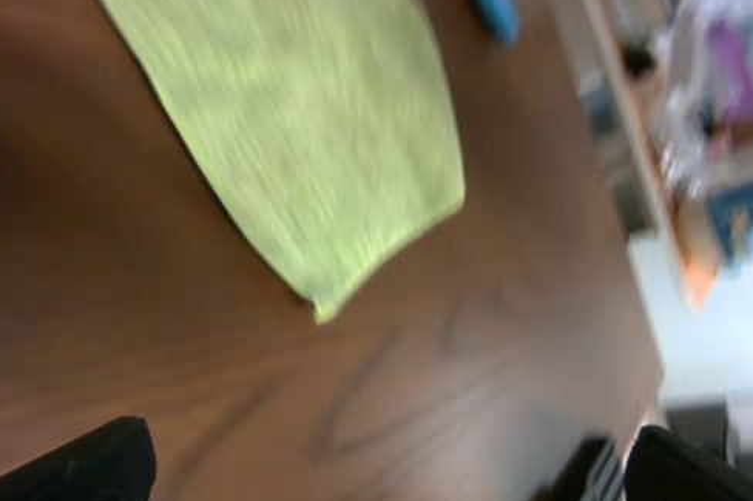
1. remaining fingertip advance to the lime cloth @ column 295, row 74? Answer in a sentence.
The along-axis distance from the fingertips to the lime cloth works out to 10.6 inches.
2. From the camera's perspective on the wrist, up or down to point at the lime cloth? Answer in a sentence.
In the camera picture, the vertical way to aim at the lime cloth is up.
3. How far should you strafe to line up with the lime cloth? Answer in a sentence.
To line the gripper up with the lime cloth, it needs to move 2.3 inches to the left.
